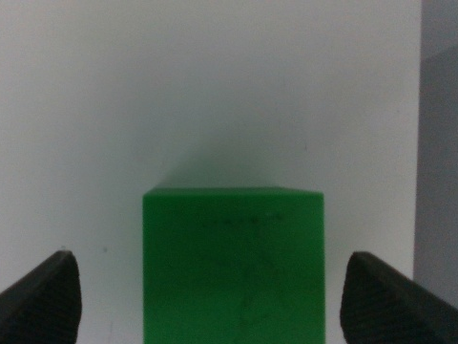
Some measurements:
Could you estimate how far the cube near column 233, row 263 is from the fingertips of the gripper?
The cube near column 233, row 263 is 0.9 cm away.
